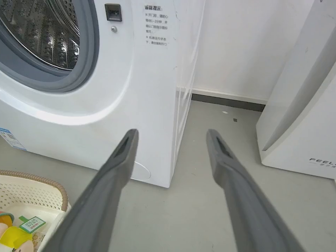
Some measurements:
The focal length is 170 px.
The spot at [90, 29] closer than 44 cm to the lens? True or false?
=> true
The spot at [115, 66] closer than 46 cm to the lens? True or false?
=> true
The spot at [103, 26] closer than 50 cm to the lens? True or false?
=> true
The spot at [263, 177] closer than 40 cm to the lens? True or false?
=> false
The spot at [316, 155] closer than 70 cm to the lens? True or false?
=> true
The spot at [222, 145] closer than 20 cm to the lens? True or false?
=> true
